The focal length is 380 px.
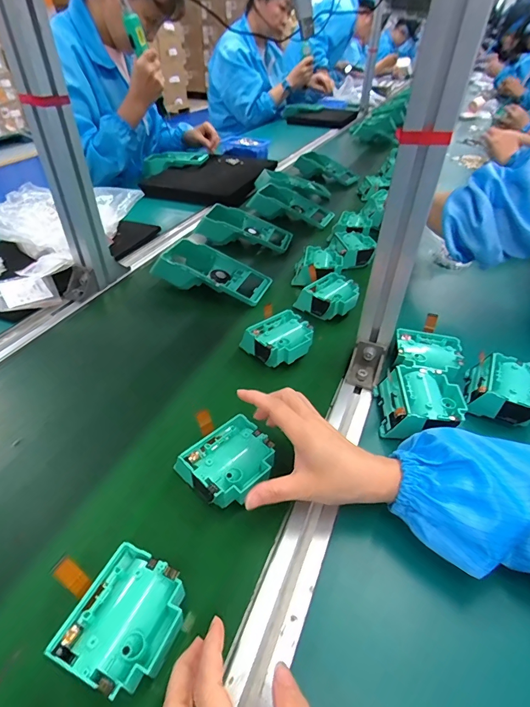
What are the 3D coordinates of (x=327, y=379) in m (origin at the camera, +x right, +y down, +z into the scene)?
(0.078, 0.033, 0.479)

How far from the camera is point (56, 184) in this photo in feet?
1.705

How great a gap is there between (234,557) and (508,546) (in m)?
0.204

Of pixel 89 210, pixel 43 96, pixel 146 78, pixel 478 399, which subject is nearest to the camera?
pixel 478 399

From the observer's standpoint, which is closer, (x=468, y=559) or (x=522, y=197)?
(x=468, y=559)

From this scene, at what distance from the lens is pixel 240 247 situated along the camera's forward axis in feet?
2.542

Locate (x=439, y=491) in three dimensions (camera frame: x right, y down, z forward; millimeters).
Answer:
(133, 104, 292)

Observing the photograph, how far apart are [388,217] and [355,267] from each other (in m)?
0.305

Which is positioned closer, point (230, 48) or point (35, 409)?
point (35, 409)

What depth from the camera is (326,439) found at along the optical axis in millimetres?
318

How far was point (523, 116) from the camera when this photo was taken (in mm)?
1440

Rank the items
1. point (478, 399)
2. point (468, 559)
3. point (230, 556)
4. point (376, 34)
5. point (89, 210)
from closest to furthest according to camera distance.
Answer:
point (468, 559)
point (230, 556)
point (478, 399)
point (89, 210)
point (376, 34)

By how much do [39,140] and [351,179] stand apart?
85.5cm

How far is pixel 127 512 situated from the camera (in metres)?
0.339

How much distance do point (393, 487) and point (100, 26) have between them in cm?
127.0

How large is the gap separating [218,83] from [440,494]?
2.096 metres

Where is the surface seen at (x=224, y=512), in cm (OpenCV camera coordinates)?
(-3.6, 14.1, 34.0)

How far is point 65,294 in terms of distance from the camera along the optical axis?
0.594m

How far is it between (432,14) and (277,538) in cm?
42.7

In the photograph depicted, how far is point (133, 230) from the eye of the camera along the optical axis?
2.549 feet

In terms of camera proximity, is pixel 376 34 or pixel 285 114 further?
pixel 376 34

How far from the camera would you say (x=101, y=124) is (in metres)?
0.952

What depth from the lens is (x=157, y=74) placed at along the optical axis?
0.918 metres
